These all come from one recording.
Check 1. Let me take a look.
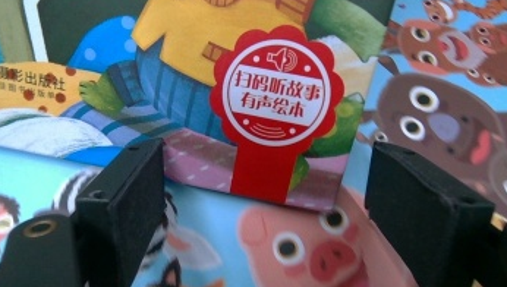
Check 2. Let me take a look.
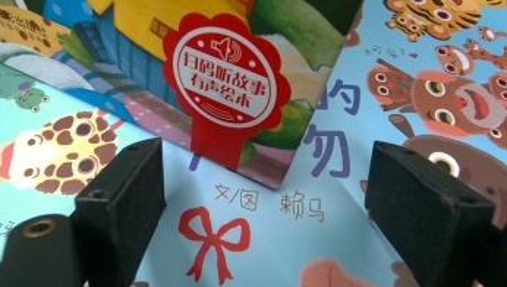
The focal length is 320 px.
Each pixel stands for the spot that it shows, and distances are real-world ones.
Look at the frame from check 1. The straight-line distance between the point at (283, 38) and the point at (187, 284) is 0.075 m.
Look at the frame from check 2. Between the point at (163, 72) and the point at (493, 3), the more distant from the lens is the point at (493, 3).
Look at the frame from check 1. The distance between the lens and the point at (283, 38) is 0.086 m.
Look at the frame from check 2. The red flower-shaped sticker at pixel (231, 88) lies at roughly 0.075 m from the camera.
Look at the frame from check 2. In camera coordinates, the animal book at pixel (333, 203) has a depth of 0.110 m.
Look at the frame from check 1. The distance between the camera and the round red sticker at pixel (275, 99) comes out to 0.083 m.
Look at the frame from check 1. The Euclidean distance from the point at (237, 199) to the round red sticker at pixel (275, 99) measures 0.038 m.
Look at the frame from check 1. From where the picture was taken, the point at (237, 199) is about 0.104 m away.
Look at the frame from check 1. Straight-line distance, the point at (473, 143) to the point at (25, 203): 0.160 m.
